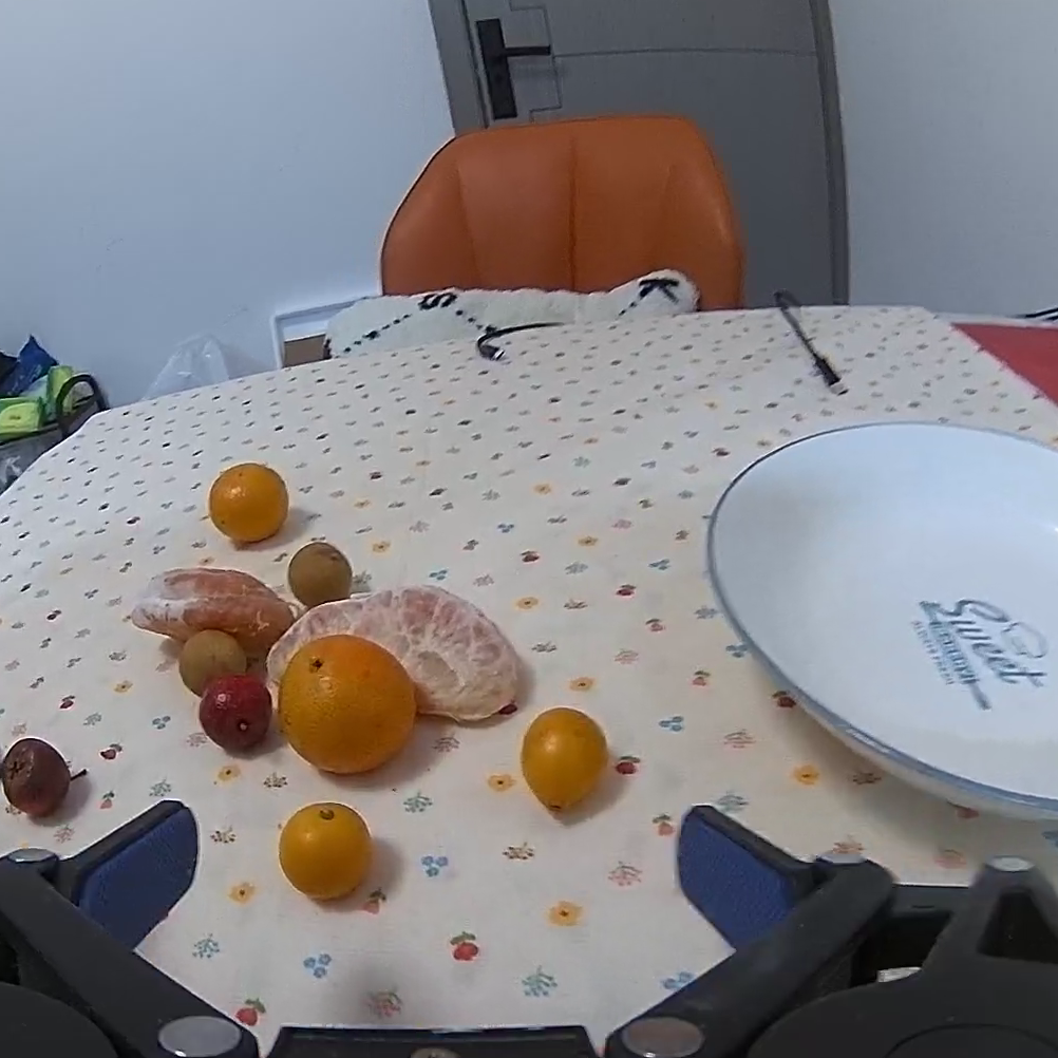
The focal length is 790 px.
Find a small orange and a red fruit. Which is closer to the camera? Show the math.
Small orange: pixel (324, 850), depth ≈ 19.4 cm
Red fruit: pixel (234, 713), depth ≈ 24.6 cm
Depths: 19.4 < 24.6
Closer to the camera: small orange
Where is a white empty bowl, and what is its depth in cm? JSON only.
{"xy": [971, 612], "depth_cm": 23.1}
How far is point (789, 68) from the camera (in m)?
1.290
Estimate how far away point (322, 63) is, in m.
1.385
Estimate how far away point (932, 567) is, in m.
0.252
